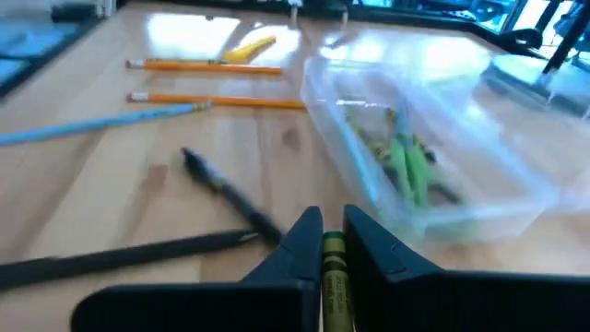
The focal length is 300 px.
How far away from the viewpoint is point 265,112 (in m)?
0.302

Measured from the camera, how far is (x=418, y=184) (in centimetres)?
21.8

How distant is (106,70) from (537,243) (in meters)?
0.439

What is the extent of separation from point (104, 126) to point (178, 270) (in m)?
0.165

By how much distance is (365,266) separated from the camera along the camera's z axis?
6.8 centimetres

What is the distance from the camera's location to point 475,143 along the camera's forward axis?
11.69 inches

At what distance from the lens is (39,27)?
0.416m

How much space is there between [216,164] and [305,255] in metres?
0.179

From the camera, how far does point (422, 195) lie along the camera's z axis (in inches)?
8.35

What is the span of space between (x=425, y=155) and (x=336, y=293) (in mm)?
217

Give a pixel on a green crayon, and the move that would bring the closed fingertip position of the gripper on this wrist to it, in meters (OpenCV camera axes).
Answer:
(333, 276), offset (-0.002, 0.009, -0.033)

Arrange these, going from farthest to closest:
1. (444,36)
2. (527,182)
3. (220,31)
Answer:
(444,36)
(220,31)
(527,182)

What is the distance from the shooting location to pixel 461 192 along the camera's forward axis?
23.5 centimetres

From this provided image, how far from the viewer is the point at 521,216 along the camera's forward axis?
22.1 centimetres

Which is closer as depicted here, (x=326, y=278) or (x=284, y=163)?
(x=326, y=278)

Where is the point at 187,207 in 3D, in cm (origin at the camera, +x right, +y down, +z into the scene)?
(-7.4, 2.7, 19.5)

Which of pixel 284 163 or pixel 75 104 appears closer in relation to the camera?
pixel 284 163

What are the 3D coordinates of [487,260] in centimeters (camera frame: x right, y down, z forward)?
(11.6, 5.8, 18.6)
